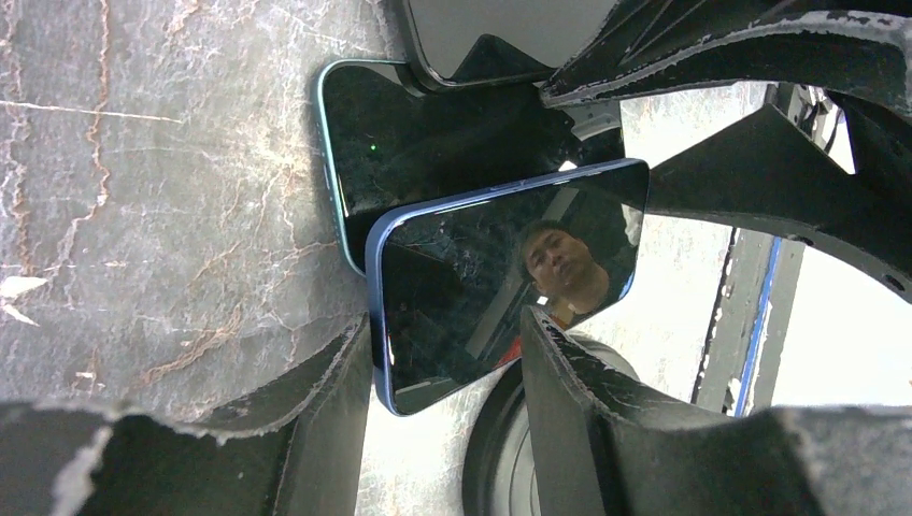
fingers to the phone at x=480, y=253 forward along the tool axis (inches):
0.8
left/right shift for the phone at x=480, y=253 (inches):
right: 0.3
